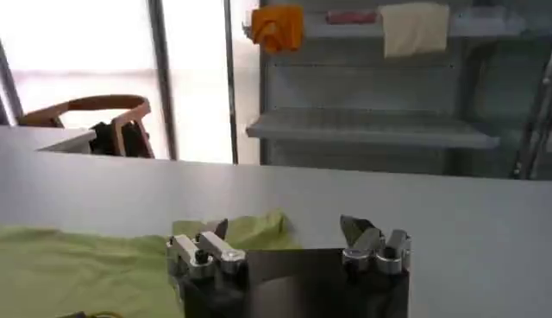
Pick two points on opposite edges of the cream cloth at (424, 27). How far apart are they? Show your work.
Actual size ~ 19.5 cm
Endpoints: (384, 31), (447, 26)
Size in pixels = sqrt((447 - 384)**2 + (31 - 26)**2) = 63 px
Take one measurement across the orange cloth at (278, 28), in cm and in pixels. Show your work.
Actual size ~ 17.9 cm
Endpoints: (252, 28), (303, 28)
Size in pixels = 303 - 252 = 51 px
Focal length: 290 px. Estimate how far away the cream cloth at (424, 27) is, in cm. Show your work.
Distance from the camera = focal length * actual size / size in pixels = 290 * 19.5 / 63 = 89.8 cm
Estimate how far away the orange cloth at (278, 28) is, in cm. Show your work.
Distance from the camera = focal length * actual size / size in pixels = 290 * 17.9 / 51 = 101.8 cm
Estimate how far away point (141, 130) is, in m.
1.60
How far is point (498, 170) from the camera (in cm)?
129.1
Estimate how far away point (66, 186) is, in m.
0.49
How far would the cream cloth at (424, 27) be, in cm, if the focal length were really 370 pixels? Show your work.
Distance from the camera = focal length * actual size / size in pixels = 370 * 19.5 / 63 = 114.5 cm
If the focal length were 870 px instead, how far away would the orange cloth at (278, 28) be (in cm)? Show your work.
Distance from the camera = focal length * actual size / size in pixels = 870 * 17.9 / 51 = 305.4 cm
